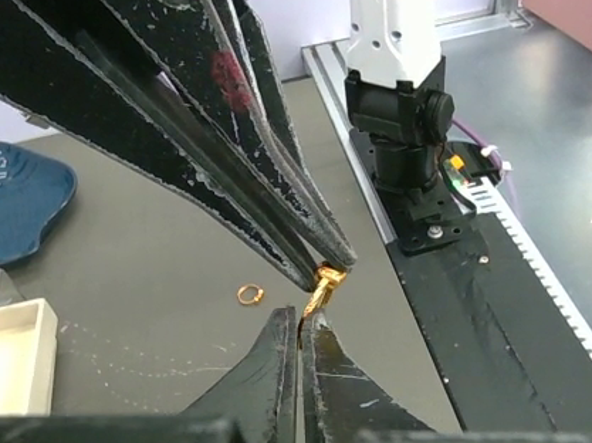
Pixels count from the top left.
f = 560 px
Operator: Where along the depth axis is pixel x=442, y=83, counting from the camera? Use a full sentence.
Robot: Pixel x=442, y=83 sits 0.486 m from the camera.
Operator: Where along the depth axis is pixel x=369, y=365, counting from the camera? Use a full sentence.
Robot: Pixel x=369, y=365 sits 0.447 m from the camera.
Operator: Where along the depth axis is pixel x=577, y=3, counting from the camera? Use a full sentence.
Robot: Pixel x=577, y=3 sits 0.710 m from the camera.
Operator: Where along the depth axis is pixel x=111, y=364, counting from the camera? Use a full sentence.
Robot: Pixel x=111, y=364 sits 0.476 m from the camera.
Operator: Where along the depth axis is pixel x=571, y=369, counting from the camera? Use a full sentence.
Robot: Pixel x=571, y=369 sits 0.421 m from the camera.
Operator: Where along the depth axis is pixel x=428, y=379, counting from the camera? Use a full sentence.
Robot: Pixel x=428, y=379 sits 0.433 m from the camera.
